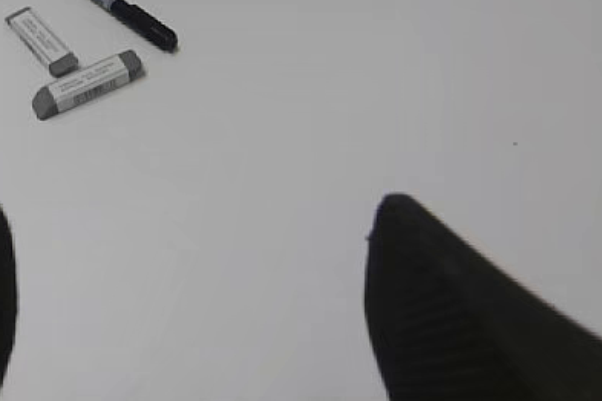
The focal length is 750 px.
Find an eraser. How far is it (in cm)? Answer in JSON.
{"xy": [115, 72], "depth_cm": 42.2}
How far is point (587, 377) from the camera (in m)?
0.072
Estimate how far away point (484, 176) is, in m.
0.388
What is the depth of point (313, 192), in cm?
38.5
